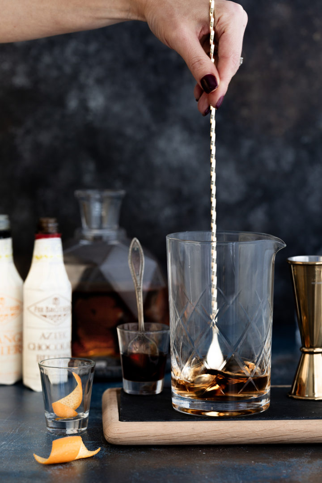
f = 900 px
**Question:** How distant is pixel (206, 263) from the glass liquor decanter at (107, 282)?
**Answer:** around 0.20 m

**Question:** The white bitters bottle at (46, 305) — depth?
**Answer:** around 0.83 m

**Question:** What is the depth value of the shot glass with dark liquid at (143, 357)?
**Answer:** around 0.78 m

